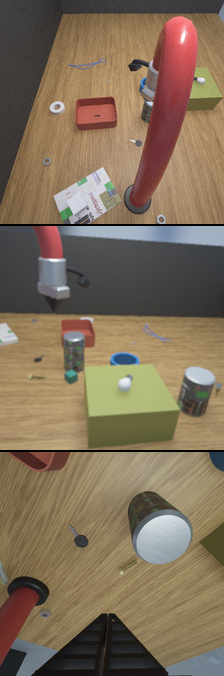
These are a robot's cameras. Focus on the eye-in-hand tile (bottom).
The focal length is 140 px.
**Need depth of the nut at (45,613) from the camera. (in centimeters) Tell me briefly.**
It's about 41.2 cm away.

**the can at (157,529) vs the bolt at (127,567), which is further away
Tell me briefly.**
The bolt, I'd say.

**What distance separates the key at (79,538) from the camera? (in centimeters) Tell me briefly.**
It's 28.0 cm away.

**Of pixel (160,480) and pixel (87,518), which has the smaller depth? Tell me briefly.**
I'd say pixel (160,480).

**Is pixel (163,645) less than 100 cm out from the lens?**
yes

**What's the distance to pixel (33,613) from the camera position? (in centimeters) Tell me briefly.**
The camera is 43.9 cm from pixel (33,613).

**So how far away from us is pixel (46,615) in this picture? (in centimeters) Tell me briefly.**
42.5 cm, roughly.

